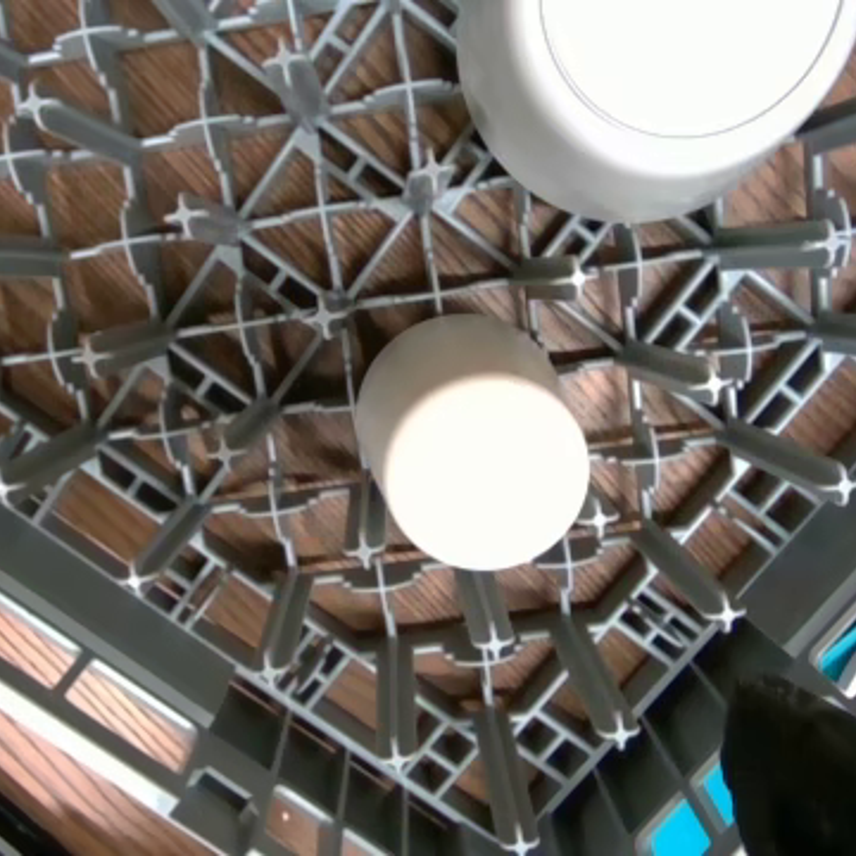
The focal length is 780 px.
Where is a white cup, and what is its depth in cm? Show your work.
Pixel: (638, 96)
Edge pixels: (471, 111), (812, 111)
Size in the image = 812 - 471 = 341 px
Real size ≈ 10.0 cm
Distance from the camera = focal length × real size / size in the image = 780 × 10.0 / 341 = 22.9 cm
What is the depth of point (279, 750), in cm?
31.3
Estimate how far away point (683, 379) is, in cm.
25.0
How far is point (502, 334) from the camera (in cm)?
26.5
